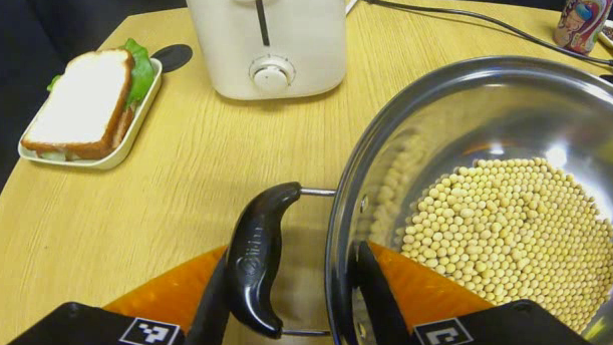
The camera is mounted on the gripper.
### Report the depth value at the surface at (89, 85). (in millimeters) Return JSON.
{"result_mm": 230}

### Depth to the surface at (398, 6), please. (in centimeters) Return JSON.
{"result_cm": 36}

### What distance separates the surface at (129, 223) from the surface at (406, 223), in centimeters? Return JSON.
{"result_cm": 18}

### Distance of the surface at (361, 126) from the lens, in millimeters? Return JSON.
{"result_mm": 247}

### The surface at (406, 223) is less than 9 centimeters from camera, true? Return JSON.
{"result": false}

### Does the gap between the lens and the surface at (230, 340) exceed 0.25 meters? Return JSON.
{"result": false}

